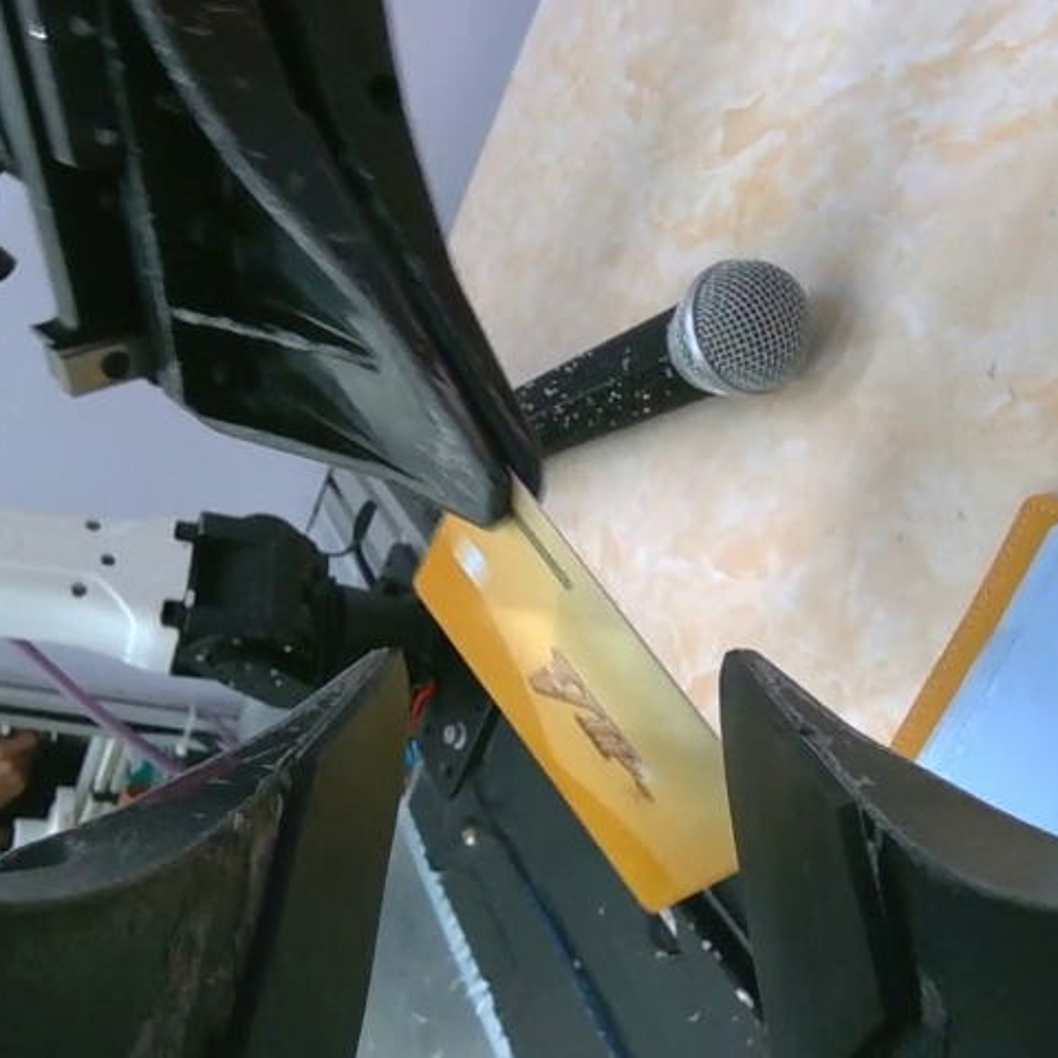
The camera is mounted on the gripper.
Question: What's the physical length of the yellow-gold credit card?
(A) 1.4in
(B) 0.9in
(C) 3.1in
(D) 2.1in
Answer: C

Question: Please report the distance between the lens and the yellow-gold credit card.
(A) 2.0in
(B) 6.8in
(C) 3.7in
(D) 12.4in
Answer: B

